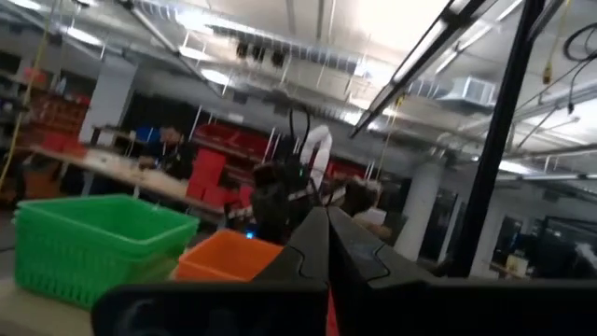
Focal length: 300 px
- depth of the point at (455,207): 17.1ft.
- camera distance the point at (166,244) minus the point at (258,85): -14.6ft.
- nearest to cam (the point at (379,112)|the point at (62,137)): The point at (62,137).
